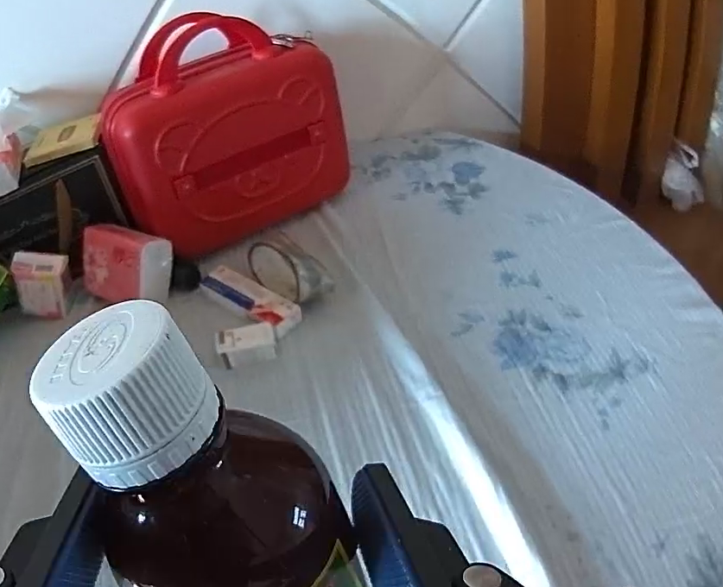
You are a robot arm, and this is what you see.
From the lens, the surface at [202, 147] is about 586 millimeters away.
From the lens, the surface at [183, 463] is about 89 millimeters away.
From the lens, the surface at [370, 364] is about 550 millimeters away.
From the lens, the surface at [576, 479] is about 440 millimeters away.
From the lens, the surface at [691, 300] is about 574 millimeters away.
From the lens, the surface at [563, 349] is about 549 millimeters away.
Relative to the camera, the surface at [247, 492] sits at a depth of 95 millimeters.
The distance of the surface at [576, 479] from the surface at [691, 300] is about 300 millimeters.
